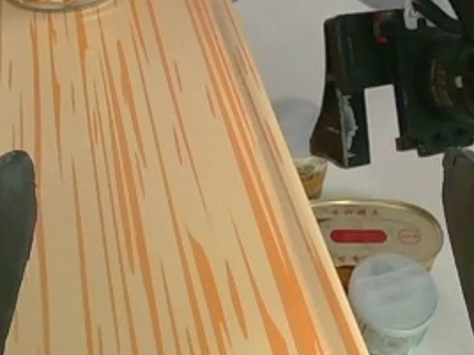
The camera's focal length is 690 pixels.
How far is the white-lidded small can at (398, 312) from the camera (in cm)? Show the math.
True size ≈ 7.7 cm
Opposite edges: (377, 254), (413, 350)
Size in the image = √((413 - 377)² + (350 - 254)²) = 103 px
Depth = focal length · true size / size in the image = 690 · 7.7 / 103 = 51.6 cm
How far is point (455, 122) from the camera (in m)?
0.449
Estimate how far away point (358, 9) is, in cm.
90.8
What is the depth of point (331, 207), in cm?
62.1
